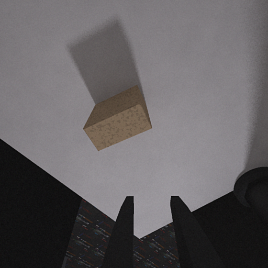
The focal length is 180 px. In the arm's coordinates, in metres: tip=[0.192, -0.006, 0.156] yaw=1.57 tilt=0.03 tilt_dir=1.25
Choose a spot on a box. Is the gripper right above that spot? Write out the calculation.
Box: at (118, 118)
Spot straight below the gripper: (139, 109)
Gap right in the picture: about -0.026 m
Gap up in the picture: about 0.020 m, after correcting for the viewing angle (in raw pixels, the point is below the landing spot)
Picture right, in the arm's axes = (cos(yaw), sin(yaw)) = (cos(1.57), sin(1.57)) = (0.001, 1.000)
Picture up, in the arm's axes = (-sin(yaw), cos(yaw)) = (-1.000, 0.001)
Move = gap right * picture right + gap up * picture up = -0.026 * (0.001, 1.000) + 0.020 * (-1.000, 0.001) = (-0.020, -0.026) m
Goal = tip + move = (0.192, -0.006) + (-0.020, -0.026) = (0.172, -0.032) m
Distance to move = sqrt((-0.020)^2 + (-0.026)^2) = 0.033 m
Lined up (within 0.02 m)? 0.033 >= 0.02, so no
